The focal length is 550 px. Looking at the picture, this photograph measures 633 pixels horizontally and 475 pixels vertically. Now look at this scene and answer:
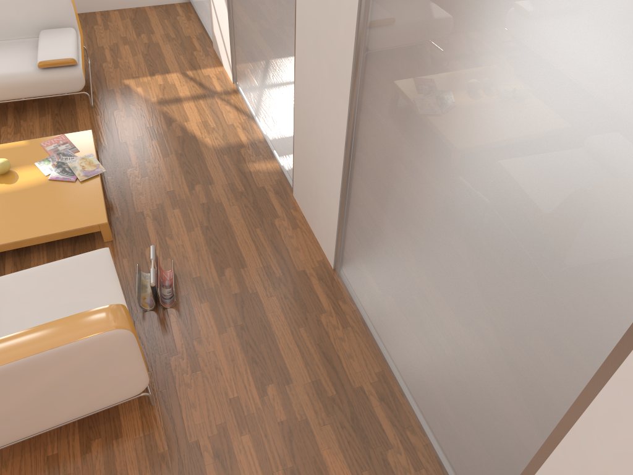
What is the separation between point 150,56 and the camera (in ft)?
16.2

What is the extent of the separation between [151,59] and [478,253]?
408cm

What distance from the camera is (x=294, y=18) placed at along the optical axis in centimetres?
290

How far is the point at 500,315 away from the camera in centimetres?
173

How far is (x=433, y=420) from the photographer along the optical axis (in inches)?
94.1

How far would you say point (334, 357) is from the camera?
2.76m

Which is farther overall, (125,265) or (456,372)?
(125,265)

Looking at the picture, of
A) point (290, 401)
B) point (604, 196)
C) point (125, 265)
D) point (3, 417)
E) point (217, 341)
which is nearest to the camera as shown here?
point (604, 196)

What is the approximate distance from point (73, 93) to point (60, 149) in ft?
2.38

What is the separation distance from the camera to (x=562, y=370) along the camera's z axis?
1.50 meters

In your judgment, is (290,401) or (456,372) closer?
(456,372)

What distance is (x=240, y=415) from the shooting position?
8.28 feet

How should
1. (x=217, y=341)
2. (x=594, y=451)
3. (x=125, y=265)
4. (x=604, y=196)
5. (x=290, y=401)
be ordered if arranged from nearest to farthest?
1. (x=604, y=196)
2. (x=594, y=451)
3. (x=290, y=401)
4. (x=217, y=341)
5. (x=125, y=265)

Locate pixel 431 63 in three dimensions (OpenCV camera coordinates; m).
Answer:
(0.37, -0.56, 1.77)

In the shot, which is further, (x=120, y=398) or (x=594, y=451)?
(x=120, y=398)

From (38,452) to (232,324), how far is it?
1.03m

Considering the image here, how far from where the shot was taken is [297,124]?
322 cm

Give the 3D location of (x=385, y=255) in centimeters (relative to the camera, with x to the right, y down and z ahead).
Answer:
(31, 8, 248)

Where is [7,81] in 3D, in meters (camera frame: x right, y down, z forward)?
(-2.22, -1.12, 3.94)

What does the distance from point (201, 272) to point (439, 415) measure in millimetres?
1538

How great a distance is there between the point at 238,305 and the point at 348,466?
1.03 m

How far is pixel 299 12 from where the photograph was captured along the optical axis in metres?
2.75

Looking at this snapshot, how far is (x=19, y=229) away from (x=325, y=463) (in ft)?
6.98
